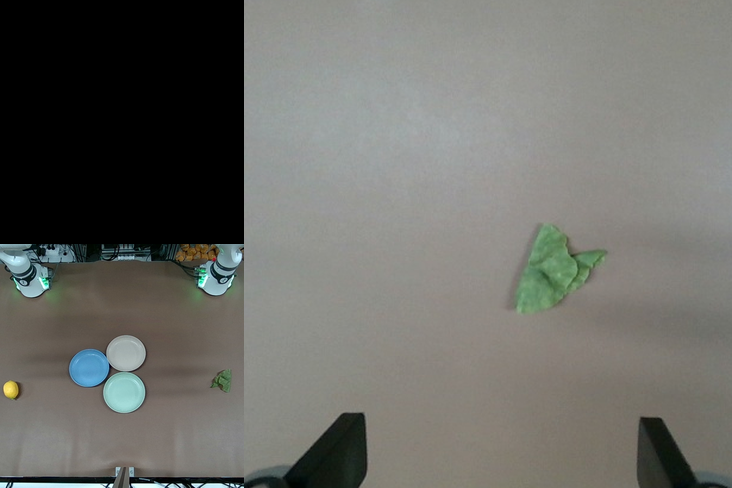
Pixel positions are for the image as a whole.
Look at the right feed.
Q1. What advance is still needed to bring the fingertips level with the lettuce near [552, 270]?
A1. 40 cm

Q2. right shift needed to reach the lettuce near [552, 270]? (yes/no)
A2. Yes

